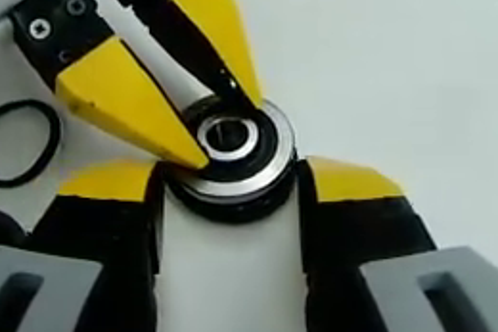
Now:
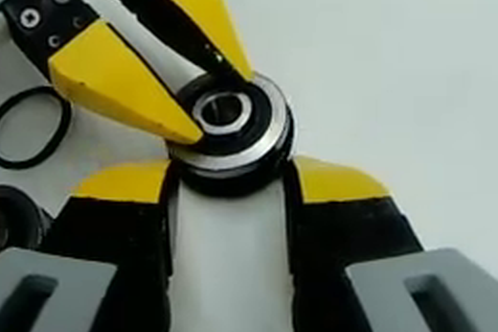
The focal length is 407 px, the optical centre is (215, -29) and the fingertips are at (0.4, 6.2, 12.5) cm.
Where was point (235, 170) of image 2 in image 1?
[238, 198]
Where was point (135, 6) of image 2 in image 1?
[148, 19]
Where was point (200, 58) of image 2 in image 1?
[210, 79]
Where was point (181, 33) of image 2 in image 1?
[194, 52]
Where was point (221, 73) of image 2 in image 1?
[230, 98]
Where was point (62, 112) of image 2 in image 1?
[50, 129]
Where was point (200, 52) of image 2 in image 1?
[212, 74]
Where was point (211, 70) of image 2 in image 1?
[220, 92]
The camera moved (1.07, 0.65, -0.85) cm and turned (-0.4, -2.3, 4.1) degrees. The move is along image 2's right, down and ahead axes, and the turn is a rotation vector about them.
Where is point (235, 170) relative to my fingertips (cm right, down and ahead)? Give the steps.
In image 1: (238, 198)
Lens distortion: too large to triangulate
Depth ≈ 11.2 cm
Right of the camera ≈ 0.6 cm
Down from the camera ≈ 6.0 cm
From the fingertips = (right, down, depth) - fingertips = (0.6, 6.0, 11.2) - (0.4, 6.2, 12.5) = (0.2, -0.2, -1.3) cm
Is that point where the fingertips would close? yes
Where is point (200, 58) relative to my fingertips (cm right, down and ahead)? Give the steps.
In image 1: (210, 79)
Lens distortion: small
Without the rotation = (210, 79) rotated by (0.4, 2.3, -4.1) degrees = (234, 76)
Parallax in x = 234 - 200 = 34 px
Pixels from centre = 234 - 215 = 19 px
Depth = (focal length × move right - pixels from centre × move ahead) / parallax = (407 × 1.07 - 19 × (-0.85)) / 34 = (435.49 - (-16.15)) / 34 = 451.64 / 34 = 13.3 cm
Right of the camera = (x - centre x) × depth / focal length = (200 - 215) × 13.3 / 407 = -0.5 cm
Down from the camera = (y - centre y) × depth / focal length = (58 - (-29)) × 13.3 / 407 = 2.8 cm
From the fingertips = (right, down, depth) - fingertips = (-0.5, 2.8, 13.3) - (0.4, 6.2, 12.5) = (-0.9, -3.4, 0.8) cm
Is that point where the fingertips would close? no
